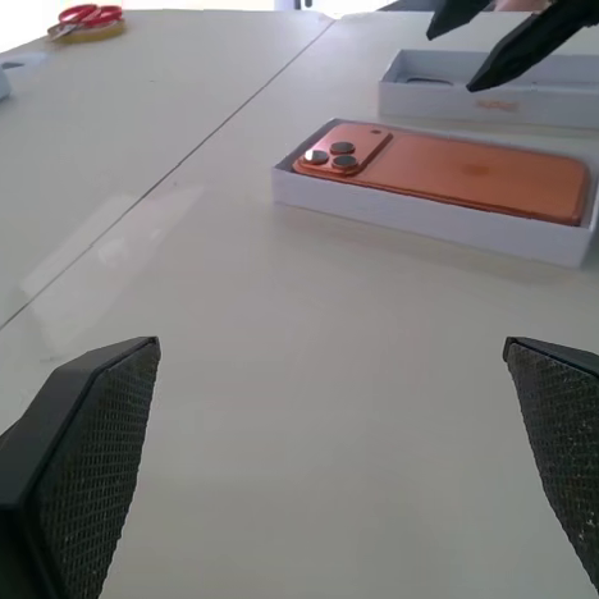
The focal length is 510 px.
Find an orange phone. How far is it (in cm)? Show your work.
Pixel: (478, 175)
Endpoints: (312, 145), (586, 194)
Size in the image = sqrt((586 - 312)^2 + (194 - 145)^2) = 278 px
Real size: about 15.8 cm
Distance from the camera = focal length * real size / size in the image = 510 * 15.8 / 278 = 29.0 cm
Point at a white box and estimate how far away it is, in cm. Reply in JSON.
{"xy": [534, 239], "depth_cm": 25.0}
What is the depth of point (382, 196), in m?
0.277
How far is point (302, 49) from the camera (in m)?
0.577
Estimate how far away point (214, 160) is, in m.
0.370
